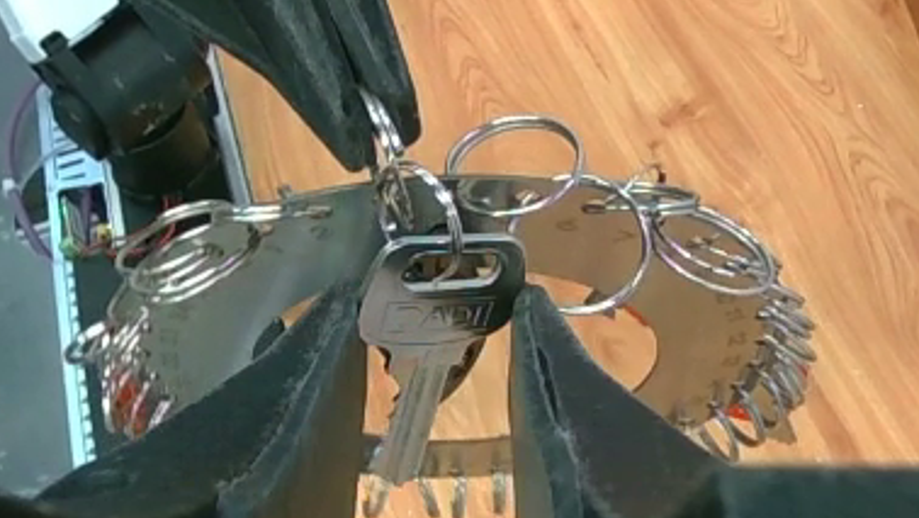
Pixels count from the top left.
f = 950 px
side-to-side offset of the silver key from fingertips
0.2 centimetres to the left
